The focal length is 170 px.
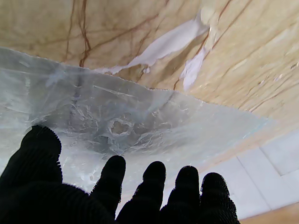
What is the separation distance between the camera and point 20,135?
0.337 ft

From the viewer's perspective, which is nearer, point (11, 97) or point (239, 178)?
point (11, 97)

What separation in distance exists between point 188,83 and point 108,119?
0.203ft

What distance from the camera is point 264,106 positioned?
0.20m

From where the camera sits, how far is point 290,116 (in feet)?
0.89

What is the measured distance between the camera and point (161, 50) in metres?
0.09

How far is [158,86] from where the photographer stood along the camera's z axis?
11.4 cm

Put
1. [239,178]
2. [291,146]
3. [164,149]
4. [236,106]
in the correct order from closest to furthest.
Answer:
1. [236,106]
2. [164,149]
3. [291,146]
4. [239,178]

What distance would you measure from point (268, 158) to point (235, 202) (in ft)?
0.39

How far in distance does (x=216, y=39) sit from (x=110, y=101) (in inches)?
2.75

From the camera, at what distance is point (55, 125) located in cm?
10.8

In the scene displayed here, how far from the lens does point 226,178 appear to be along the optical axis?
0.41 metres

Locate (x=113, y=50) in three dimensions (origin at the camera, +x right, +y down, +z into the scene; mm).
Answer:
(-17, -29, 82)

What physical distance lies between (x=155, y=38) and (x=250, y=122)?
20.1cm

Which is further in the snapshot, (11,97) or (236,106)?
(236,106)

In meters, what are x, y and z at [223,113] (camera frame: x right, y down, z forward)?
(0.074, 0.002, 0.181)

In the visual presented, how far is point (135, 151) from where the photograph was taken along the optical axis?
18.3cm
